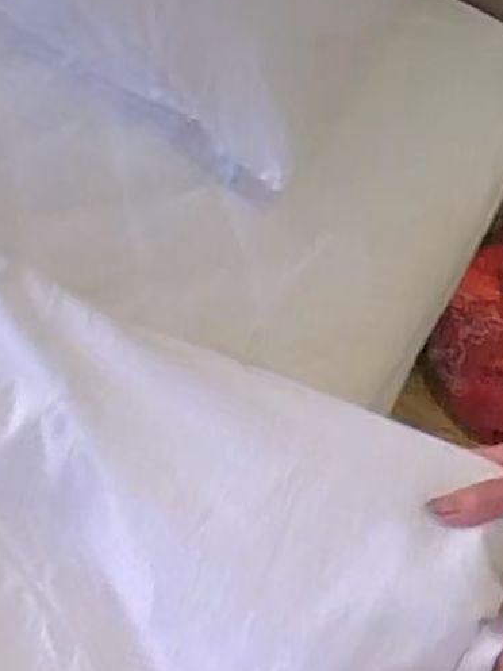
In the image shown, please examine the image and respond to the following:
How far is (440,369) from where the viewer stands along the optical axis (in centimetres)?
110.6

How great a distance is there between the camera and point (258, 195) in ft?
2.378

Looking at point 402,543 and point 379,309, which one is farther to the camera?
point 379,309

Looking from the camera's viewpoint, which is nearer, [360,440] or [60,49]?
[360,440]

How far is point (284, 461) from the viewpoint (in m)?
0.472

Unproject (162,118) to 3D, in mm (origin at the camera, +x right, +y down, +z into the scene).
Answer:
(-88, -216, 761)

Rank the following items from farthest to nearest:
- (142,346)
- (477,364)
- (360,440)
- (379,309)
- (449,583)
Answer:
(477,364)
(379,309)
(142,346)
(360,440)
(449,583)

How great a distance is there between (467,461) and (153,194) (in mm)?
425

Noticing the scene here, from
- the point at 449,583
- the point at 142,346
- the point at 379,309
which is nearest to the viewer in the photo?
the point at 449,583

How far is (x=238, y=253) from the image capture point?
28.75 inches

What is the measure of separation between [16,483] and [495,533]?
321 mm

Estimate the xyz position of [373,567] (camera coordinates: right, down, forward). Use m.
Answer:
(0.070, 0.133, 0.435)

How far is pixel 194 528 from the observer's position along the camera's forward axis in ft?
1.540

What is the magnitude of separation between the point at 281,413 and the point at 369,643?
0.147 meters

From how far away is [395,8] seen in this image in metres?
0.917

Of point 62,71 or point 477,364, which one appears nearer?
point 62,71

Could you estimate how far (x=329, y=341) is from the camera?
720 mm

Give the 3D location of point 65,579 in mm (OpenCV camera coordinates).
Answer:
(-126, 166, 517)

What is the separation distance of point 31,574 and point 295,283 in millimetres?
351

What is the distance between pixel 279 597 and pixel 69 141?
19.52 inches

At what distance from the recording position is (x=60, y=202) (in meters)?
0.722

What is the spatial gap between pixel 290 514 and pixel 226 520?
0.130 feet

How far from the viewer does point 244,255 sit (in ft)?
2.395
